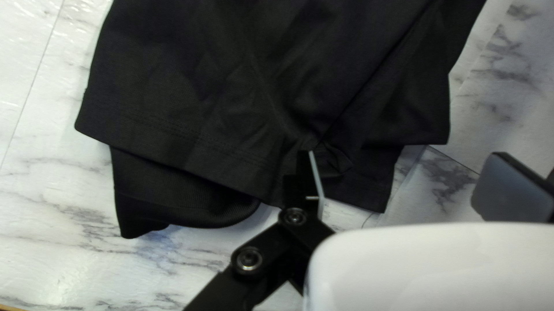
Question: distance camera the point at (400, 20)
Answer in millimeters. No need to be exact.
Answer: approximately 211 mm

Question: Estimate the extra distance from the camera to the point at (78, 145) compared with the point at (266, 291). Answer in millimeters. No need to be exact.
Answer: approximately 127 mm

Question: The point at (180, 50) is how far from the camera, in millimeters? No need to be exact.
Answer: approximately 181 mm

Question: Work out how far the point at (400, 20) is from the point at (78, 145). Answer in millimeters. No need to be exact.
Answer: approximately 249 mm

Question: farther from camera: the point at (68, 208) than the point at (512, 203)?
Answer: yes

Question: How far back from the lens is the point at (66, 220), in millimeters? No need to be exact.
Answer: approximately 239 mm

